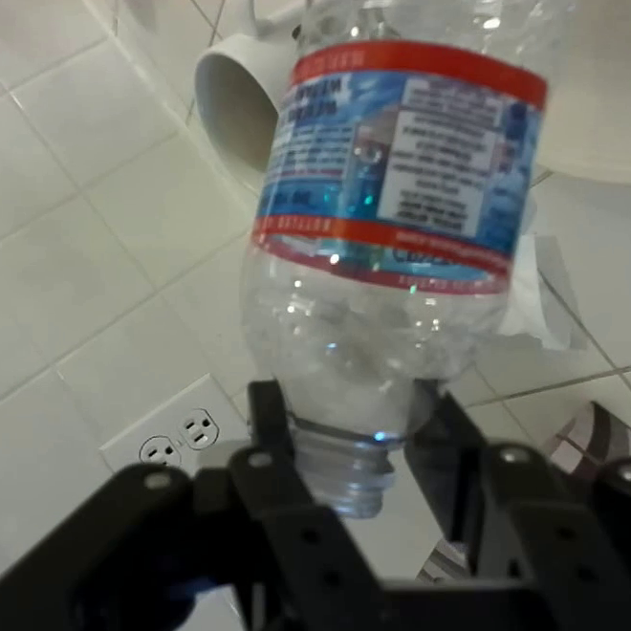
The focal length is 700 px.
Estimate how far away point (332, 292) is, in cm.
14.2
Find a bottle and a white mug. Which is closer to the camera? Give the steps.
Bottle: pixel (383, 236), depth ≈ 13.5 cm
White mug: pixel (227, 96), depth ≈ 37.4 cm
Depths: 13.5 < 37.4
Closer: bottle
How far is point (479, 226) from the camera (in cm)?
13.6
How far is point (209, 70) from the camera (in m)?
0.349
